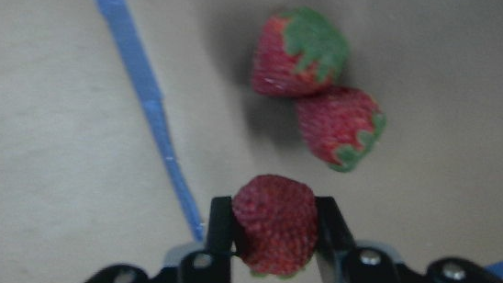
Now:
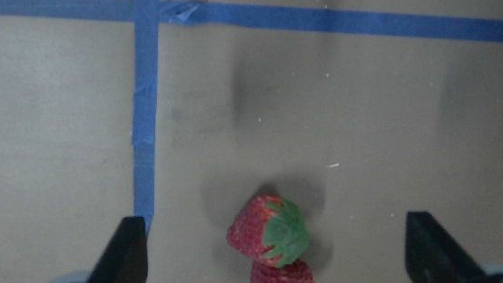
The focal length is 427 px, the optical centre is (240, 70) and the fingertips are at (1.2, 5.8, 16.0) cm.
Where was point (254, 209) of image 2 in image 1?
[268, 28]
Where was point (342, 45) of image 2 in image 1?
out of view
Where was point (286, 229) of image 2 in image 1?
[310, 26]
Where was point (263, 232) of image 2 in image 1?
[284, 40]
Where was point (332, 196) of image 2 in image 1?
out of view
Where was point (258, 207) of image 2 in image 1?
[271, 23]
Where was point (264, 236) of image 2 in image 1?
[286, 45]
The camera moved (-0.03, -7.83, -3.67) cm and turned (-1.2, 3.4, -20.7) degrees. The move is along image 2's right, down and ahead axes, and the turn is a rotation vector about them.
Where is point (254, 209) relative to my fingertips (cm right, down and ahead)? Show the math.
In image 1: (268, 28)
Lens distortion: small
With the camera's turn undone = (268, 28) rotated by (1.2, -3.4, 20.7) degrees = (258, 27)
Parallax in y = 27 − 209 = -182 px
Pixels from centre = 27 − 70 = -43 px
Depth = (focal length × move down − pixels from centre × move ahead) / parallax = (427 × (-7.83) − (-43) × (-3.67)) / (-182) = (-3343.41 − 157.81) / (-182) = -3501.22 / (-182) = 19.2 cm
Right of the camera = (x − centre x) × depth / focal length = (254 − 240) × 19.2 / 427 = 0.6 cm
Down from the camera = (y − centre y) × depth / focal length = (209 − 70) × 19.2 / 427 = 6.3 cm
From the fingertips = (right, down, depth) − fingertips = (0.6, 6.3, 19.2) − (1.2, 5.8, 16.0) = (-0.6, 0.5, 3.2) cm
Would closing now pinch that exact spot? no
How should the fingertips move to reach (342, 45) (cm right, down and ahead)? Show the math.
In image 1: out of view, so can't triangulate
Depth ≈ 18.6 cm
Right of the camera = (x − centre x) × depth / focal length = (342 − 240) × 18.6 / 427 = 4.4 cm
Down from the camera = (y − centre y) × depth / focal length = (45 − 70) × 18.6 / 427 = -1.1 cm
From the fingertips = (right, down, depth) − fingertips = (4.4, -1.1, 18.6) − (1.2, 5.8, 16.0) = (3.2, -6.9, 2.6) cm
Would closing now pinch that exact spot? no
